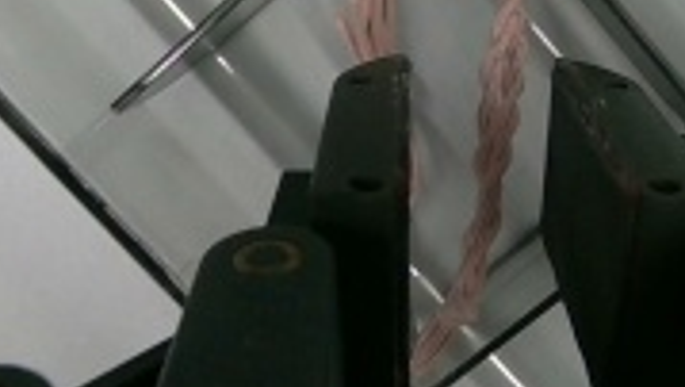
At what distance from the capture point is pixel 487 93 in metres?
0.13

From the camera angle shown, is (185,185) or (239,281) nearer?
(239,281)

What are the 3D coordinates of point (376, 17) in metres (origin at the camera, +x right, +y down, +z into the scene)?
(0.006, -0.028, 0.130)

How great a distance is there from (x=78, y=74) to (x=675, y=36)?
97 mm

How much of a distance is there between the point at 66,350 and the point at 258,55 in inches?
2.51

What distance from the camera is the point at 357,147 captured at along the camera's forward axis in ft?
0.28

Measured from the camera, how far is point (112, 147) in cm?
14.3

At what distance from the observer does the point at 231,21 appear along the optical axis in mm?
133

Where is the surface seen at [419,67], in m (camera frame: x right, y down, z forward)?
(0.013, -0.020, 0.133)

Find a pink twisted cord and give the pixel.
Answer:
[503,90]

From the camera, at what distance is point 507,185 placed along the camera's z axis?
13.7cm

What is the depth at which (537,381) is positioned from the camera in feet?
0.48

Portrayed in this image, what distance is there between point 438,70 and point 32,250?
3.01 inches

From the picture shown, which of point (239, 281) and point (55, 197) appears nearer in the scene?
point (239, 281)

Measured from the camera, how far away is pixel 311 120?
13.7 centimetres

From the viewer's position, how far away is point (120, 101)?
140 mm
